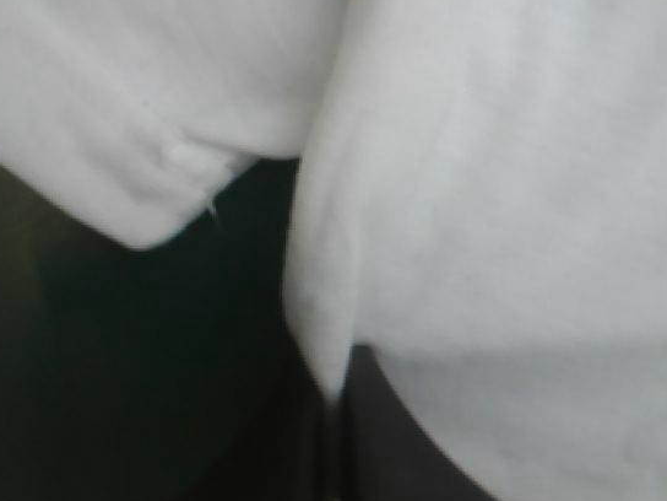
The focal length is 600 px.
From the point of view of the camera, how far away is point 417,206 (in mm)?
110

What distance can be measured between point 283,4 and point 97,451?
3.76 inches

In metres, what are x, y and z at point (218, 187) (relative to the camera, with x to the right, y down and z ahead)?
(-0.021, -0.011, 0.109)

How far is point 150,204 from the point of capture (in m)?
0.108

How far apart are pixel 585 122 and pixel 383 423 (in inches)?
2.51

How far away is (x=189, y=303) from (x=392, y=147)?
49 millimetres

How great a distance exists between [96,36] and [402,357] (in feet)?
0.263

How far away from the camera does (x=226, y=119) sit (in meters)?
0.104

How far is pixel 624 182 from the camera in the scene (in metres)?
0.111

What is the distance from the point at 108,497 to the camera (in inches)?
5.18

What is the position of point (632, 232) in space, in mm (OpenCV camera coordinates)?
(55, -3, 114)

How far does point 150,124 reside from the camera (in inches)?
4.08

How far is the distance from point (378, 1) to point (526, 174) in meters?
0.040

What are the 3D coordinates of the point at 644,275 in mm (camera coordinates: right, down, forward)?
(59, 5, 116)

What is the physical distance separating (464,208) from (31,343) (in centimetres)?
8.6

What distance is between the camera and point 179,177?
0.107 m

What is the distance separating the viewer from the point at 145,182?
0.350 feet

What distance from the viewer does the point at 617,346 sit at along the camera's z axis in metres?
0.121
